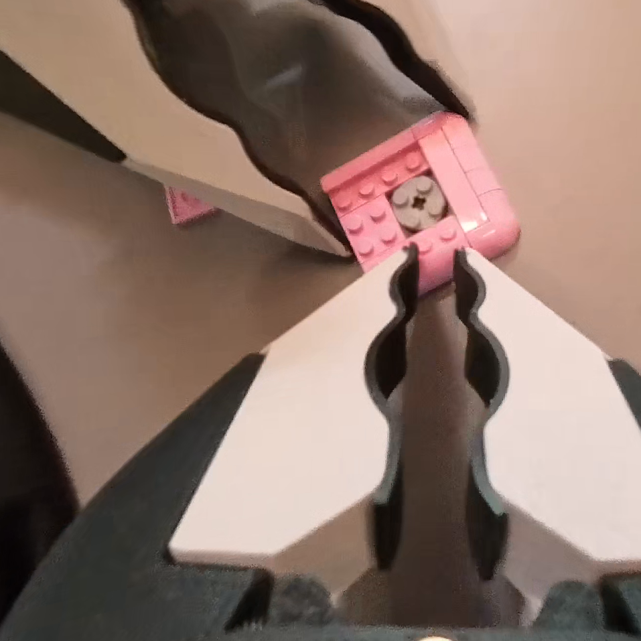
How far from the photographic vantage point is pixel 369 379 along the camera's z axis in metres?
0.09

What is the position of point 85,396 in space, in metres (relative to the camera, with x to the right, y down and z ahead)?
(-0.076, 0.025, 0.208)

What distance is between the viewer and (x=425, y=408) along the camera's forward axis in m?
0.16

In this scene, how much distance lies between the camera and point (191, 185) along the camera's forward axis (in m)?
0.14

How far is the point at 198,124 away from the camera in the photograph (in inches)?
5.44

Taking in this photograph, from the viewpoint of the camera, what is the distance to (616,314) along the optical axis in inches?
5.41

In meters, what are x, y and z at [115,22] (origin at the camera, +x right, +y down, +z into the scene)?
(-0.042, -0.065, 0.127)

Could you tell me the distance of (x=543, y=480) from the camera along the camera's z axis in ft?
0.23

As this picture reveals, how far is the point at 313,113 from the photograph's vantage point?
7.09 inches

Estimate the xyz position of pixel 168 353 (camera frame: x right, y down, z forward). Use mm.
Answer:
(-47, 11, 196)

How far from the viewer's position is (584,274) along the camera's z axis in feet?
0.47

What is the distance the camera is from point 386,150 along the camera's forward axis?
160 mm
